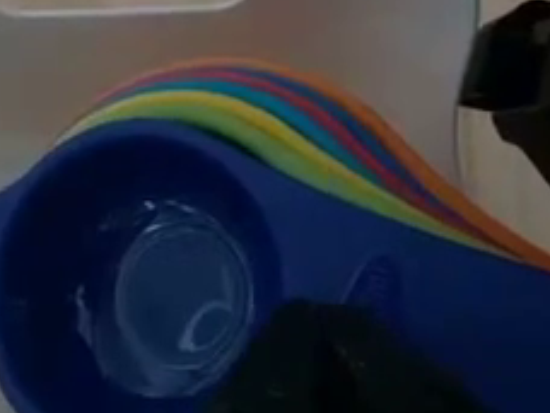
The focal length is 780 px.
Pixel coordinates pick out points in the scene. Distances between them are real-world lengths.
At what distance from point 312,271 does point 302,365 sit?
30 mm

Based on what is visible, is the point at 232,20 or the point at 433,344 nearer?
the point at 433,344

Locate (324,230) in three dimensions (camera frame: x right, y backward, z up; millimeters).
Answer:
(7, -112, -3)

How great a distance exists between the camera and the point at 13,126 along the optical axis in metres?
0.221

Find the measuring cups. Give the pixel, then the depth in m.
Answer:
(201, 247), 0.133 m

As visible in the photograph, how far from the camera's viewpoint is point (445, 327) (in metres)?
0.107

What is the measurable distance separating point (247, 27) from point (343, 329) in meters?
0.132

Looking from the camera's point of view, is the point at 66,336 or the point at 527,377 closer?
the point at 527,377

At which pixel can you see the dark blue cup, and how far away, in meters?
[121,307], 0.136 meters

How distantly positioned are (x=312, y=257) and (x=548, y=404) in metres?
0.037

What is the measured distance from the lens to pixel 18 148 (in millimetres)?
222

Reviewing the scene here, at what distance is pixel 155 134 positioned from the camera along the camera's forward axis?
0.123 meters

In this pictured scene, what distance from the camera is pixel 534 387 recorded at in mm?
105

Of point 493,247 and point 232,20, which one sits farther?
point 232,20

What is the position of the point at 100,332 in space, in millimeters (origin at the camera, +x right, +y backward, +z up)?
(-31, -136, -22)

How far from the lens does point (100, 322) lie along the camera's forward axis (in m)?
0.136

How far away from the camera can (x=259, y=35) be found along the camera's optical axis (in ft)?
0.693

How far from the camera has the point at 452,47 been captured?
198 millimetres

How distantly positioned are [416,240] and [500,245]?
0.013 meters
